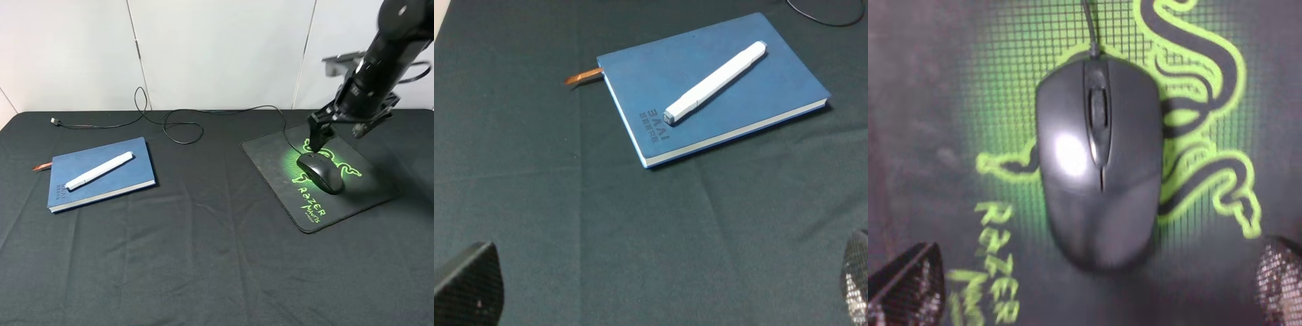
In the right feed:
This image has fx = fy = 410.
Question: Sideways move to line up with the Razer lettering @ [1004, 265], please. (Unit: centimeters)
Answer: Left by 4.5cm

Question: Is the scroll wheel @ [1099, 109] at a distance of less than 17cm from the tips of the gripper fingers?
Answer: Yes

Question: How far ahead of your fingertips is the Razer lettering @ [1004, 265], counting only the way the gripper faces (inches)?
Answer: 3.6in

